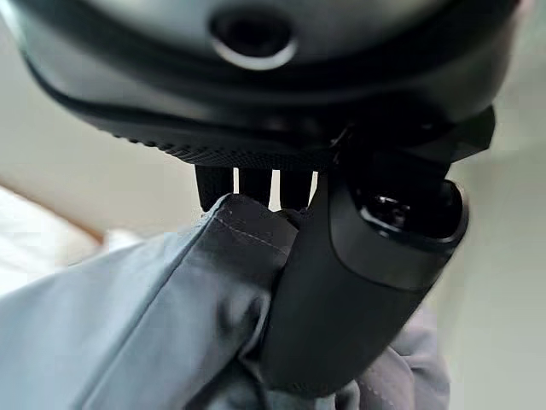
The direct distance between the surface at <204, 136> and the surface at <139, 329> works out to 7.6 cm.
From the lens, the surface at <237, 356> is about 10.6 cm away.
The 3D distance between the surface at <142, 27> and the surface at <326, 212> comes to 5.7 cm.
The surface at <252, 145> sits 7.6 cm from the camera.
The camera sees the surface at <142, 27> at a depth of 4.9 cm.
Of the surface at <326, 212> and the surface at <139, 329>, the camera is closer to the surface at <326, 212>.
